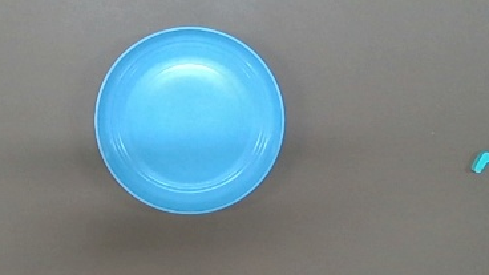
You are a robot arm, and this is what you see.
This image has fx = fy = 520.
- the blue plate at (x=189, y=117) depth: 0.556 m
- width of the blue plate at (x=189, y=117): 0.197 m
